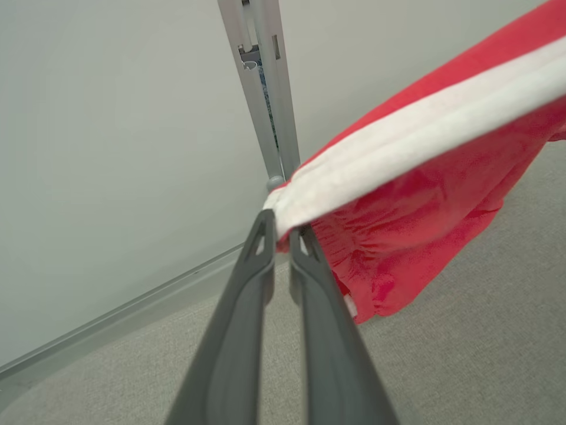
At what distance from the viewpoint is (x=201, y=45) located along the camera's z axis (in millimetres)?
346

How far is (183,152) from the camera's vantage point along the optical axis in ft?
1.408

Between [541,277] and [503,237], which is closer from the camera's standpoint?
[541,277]

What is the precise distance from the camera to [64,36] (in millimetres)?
289

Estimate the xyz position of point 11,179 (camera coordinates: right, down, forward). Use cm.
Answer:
(-36.2, -4.4, 35.7)

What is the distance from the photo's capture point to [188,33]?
1.090ft

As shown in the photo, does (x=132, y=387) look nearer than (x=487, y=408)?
No

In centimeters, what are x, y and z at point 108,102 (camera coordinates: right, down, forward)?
(-22.1, -13.9, 34.7)

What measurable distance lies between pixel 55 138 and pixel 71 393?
0.303 metres

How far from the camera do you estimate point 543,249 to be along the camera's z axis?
31.5 centimetres

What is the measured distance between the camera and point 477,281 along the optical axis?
11.89 inches

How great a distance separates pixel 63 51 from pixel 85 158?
0.136 meters

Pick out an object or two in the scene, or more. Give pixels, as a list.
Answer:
- metal post [260,89]
- garment [425,195]

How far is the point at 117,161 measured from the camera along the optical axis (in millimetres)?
398

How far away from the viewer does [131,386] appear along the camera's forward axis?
288 mm

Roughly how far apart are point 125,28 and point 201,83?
10.4cm

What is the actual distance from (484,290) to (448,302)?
4.0cm

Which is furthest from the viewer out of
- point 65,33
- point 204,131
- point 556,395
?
point 204,131
